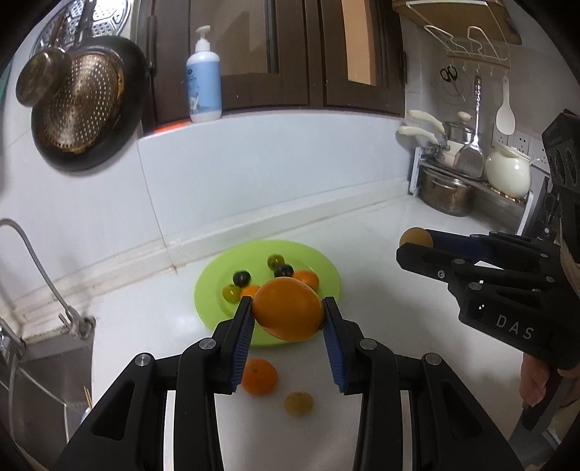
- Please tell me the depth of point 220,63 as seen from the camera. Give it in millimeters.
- About 321 millimeters
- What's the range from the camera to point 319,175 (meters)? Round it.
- About 0.48 meters
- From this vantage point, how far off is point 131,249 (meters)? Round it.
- About 0.34 meters
